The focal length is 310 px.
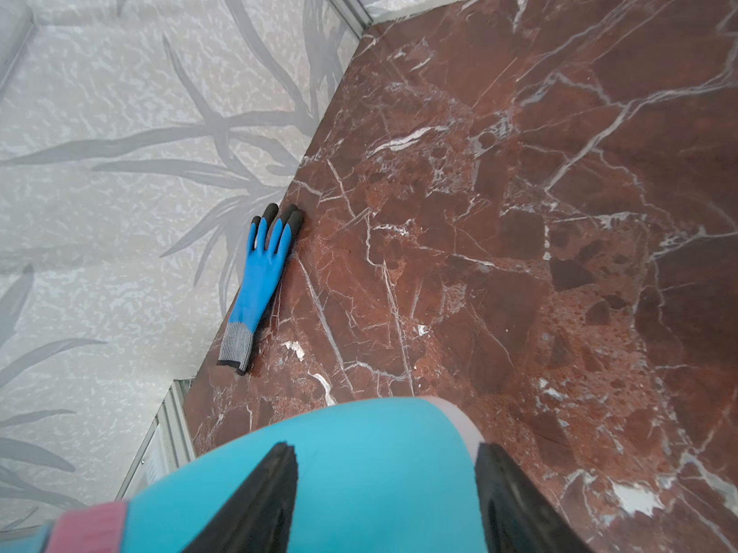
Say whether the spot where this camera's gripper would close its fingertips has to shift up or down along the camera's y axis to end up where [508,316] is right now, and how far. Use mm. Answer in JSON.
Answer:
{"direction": "up", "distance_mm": 22}

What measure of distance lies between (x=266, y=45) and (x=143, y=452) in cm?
72.2

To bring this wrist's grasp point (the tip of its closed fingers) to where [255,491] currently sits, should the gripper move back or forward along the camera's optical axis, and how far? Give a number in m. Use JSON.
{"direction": "back", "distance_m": 0.021}

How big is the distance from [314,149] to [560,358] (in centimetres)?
46.4

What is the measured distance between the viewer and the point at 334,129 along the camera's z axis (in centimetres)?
50.4

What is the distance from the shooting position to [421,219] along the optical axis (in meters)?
0.33

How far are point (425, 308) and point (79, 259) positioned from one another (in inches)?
20.33

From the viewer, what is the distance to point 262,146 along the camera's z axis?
0.57 metres

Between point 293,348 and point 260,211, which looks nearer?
point 293,348

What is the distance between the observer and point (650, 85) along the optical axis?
221 millimetres

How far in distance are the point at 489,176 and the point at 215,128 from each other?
1.476 ft

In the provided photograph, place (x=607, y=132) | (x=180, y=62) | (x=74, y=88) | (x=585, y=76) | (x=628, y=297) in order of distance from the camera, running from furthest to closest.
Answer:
1. (x=180, y=62)
2. (x=74, y=88)
3. (x=585, y=76)
4. (x=607, y=132)
5. (x=628, y=297)

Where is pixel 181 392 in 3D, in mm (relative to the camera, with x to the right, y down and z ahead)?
(-352, 204, 605)

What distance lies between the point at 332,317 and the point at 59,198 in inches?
16.14

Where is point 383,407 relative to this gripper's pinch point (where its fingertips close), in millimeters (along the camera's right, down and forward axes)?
(2, 8, 57)

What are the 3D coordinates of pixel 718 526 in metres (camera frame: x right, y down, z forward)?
(0.174, 0.116, 0.145)

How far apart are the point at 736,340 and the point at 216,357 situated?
23.65 inches

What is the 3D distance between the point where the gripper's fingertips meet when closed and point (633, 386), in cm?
17.8

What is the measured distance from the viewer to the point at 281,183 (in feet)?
2.00

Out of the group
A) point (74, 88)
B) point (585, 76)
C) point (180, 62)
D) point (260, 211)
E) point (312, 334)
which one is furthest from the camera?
point (260, 211)

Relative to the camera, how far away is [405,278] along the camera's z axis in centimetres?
32.1

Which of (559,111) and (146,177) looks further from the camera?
(146,177)

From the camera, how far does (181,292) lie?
575 mm

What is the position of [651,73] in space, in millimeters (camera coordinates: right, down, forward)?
(211, -141, 223)

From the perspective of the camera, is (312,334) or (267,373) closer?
(312,334)

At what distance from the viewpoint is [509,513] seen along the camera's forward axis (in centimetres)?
7.0

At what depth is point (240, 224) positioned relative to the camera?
23.32 inches
